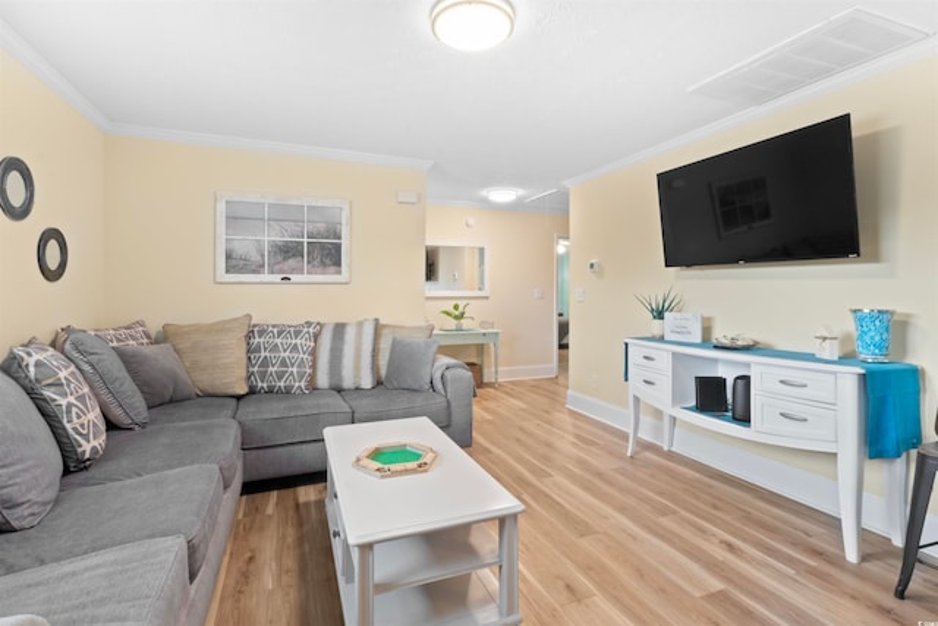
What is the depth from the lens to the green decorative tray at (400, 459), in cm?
179.7
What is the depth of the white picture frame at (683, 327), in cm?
302.9
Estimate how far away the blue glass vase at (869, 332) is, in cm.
211.7
